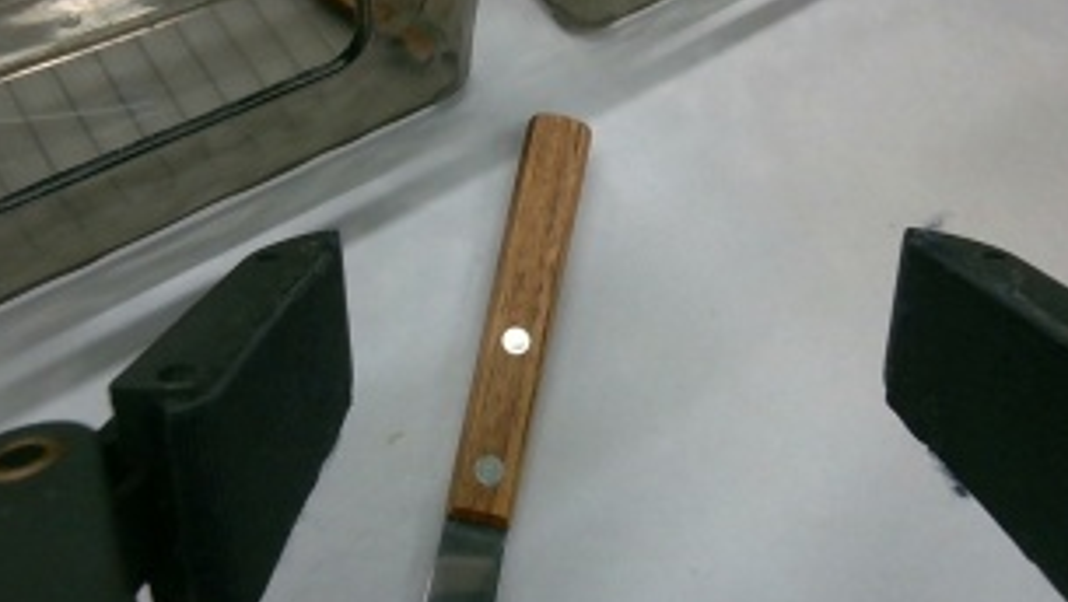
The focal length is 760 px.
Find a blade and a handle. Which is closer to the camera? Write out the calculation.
Blade: at (470, 554), depth ≈ 14.7 cm
Handle: at (558, 141), depth ≈ 18.9 cm
Compare the depths: 14.7 < 18.9
Answer: blade
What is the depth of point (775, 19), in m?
0.244
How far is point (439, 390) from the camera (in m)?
0.167
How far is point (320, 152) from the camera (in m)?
0.185
